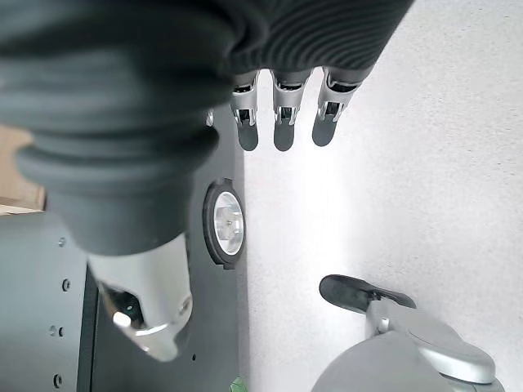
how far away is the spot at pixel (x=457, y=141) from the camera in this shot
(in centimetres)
Around 55.6 centimetres.
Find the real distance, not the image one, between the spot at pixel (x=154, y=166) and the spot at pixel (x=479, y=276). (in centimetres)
Around 66.8 centimetres.
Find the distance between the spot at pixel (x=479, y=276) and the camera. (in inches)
Around 19.9 inches.
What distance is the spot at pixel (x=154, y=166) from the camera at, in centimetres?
Around 5.7 centimetres.
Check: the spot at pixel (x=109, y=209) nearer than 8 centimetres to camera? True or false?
True.
